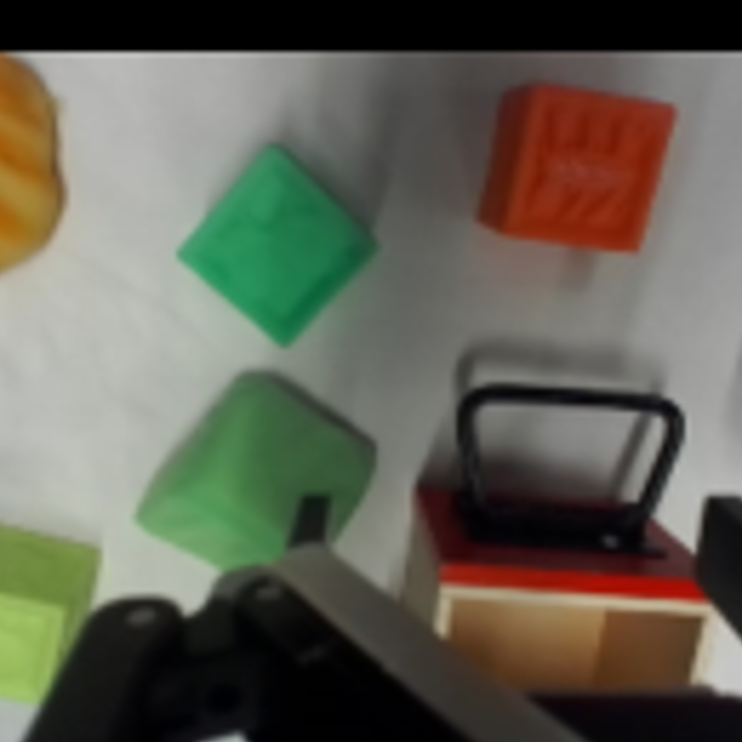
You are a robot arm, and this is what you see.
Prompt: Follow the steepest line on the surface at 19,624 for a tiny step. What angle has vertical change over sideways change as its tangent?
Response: ~3°.

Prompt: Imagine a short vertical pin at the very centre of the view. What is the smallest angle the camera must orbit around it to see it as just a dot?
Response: ~15°.

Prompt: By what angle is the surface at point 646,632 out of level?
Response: ~86°.

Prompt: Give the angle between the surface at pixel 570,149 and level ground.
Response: ~1°.

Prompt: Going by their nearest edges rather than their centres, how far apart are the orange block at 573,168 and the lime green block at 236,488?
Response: ~112 mm.

